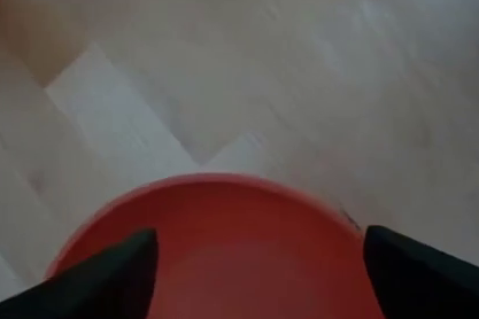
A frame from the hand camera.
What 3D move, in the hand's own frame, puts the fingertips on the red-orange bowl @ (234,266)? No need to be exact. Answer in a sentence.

Shift 1 cm to the left, 6 cm down and 8 cm forward.

